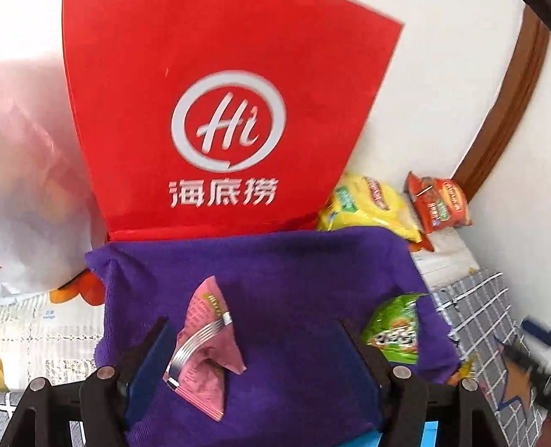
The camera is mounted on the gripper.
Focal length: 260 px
Question: Compute the depth of point <74, 166> in camera coordinates. I need it in cm.
Answer: 19.1

Question: How far back from the lens is point <121, 163>, in cm?
Answer: 16.7

Question: dist point <268, 373> to point <351, 57>, in cm?
Answer: 26.2

Question: From the camera, how far is point <268, 373>, in cm?
Answer: 19.5

Question: which is nearer, point <351, 57> or point <399, 238>
Answer: point <351, 57>

Question: Distance from camera: which is greater, point <217, 336> or point <166, 61>?
Answer: point <217, 336>

Question: If I drew a straight line from point <74, 166> to point <121, 163>, how long would it be, in cm?
Answer: 8.4

